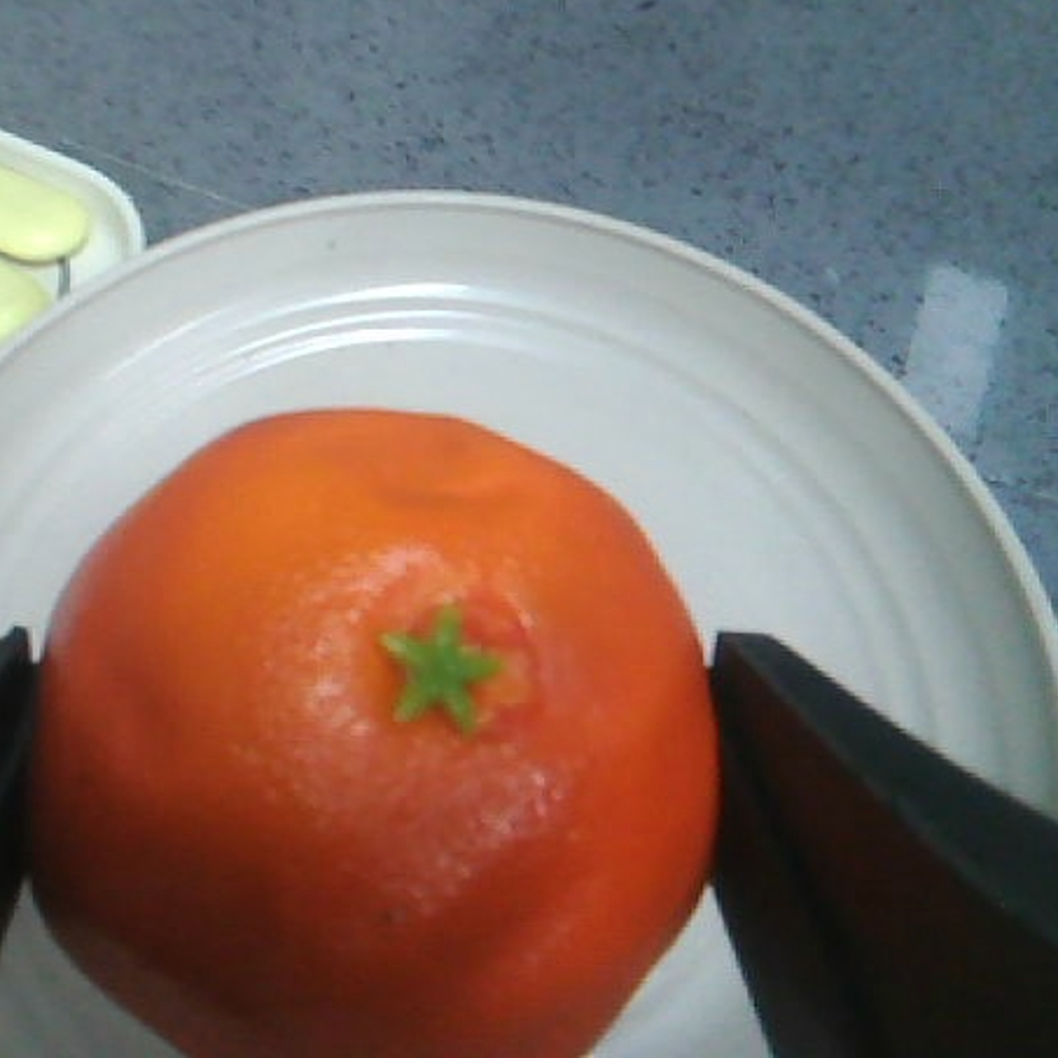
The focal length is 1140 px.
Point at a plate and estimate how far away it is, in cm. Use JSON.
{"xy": [813, 514], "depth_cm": 21.7}
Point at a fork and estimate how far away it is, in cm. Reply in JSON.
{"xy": [8, 211], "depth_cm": 25.8}
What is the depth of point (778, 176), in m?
0.285
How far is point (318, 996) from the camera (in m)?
0.085
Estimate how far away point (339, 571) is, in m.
0.092
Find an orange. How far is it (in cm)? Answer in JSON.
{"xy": [377, 760], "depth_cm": 8.6}
